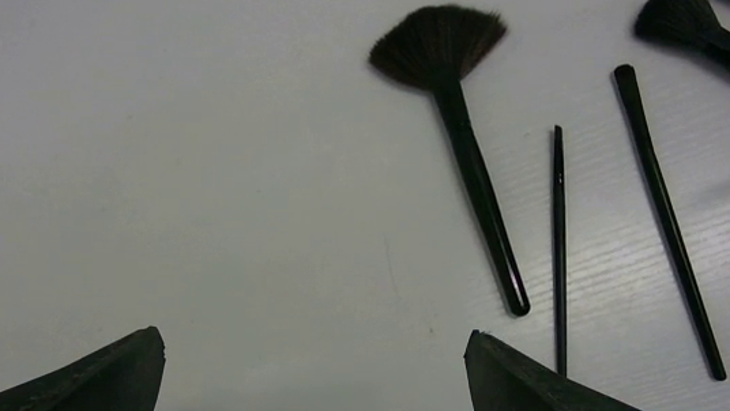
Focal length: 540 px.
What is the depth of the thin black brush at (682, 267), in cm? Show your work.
True size: about 17.6 cm
Edge pixels: (621, 66), (716, 378)
Size in the image = sqrt((716 - 621)^2 + (378 - 66)^2) = 326 px
Distance from the camera = focal length * true size / size in the image = 540 * 17.6 / 326 = 29.2 cm
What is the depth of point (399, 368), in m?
0.299
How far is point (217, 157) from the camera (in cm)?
33.5
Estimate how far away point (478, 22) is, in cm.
31.4
